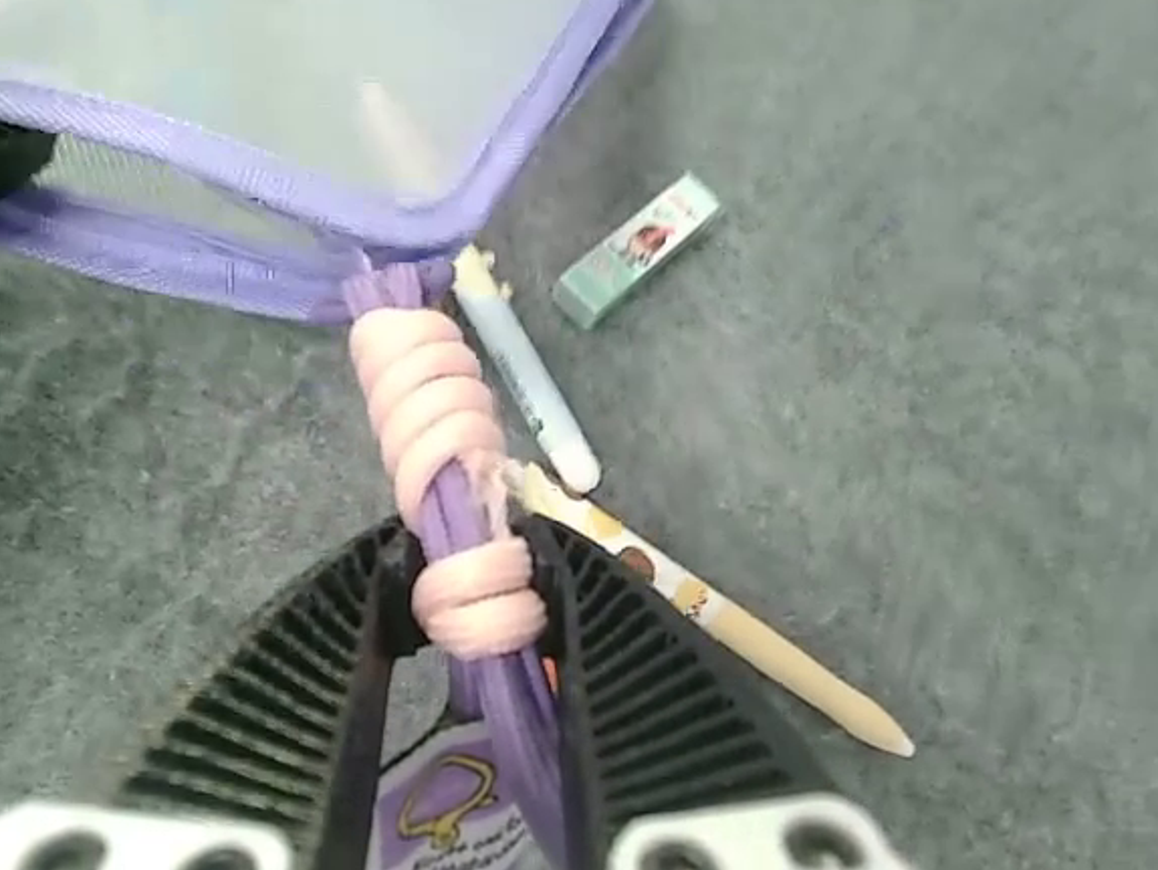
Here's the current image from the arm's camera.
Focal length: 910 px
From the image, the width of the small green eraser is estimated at 0.7 inches.
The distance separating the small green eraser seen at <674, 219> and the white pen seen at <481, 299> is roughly 2.8 inches.
